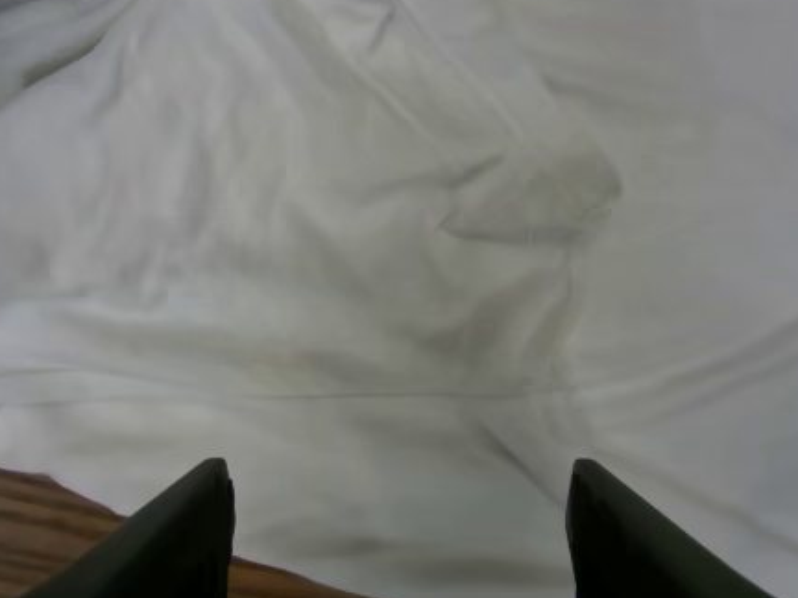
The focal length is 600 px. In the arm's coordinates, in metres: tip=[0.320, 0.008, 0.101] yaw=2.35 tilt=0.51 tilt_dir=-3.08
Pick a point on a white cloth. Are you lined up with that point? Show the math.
White cloth: at (159, 299)
Going straight down, the gripper lands at: (284, 352)
Gap right in the picture ≈ -0.039 m
Gap up in the picture ≈ 0.019 m
Picture right, in the arm's axes = (cos(yaw), sin(yaw)) = (cos(2.35), sin(2.35)) = (-0.703, 0.711)
Picture up, in the arm's axes = (-sin(yaw), cos(yaw)) = (-0.711, -0.703)
Move = gap right * picture right + gap up * picture up = -0.039 * (-0.703, 0.711) + 0.019 * (-0.711, -0.703) = (0.014, -0.041) m
Target = tip + move = (0.320, 0.008) + (0.014, -0.041) = (0.334, -0.033) m
Distance to move = sqrt(0.014^2 + (-0.041)^2) = 0.043 m
Lined up (within 0.02 m)? 0.043 >= 0.02, so no
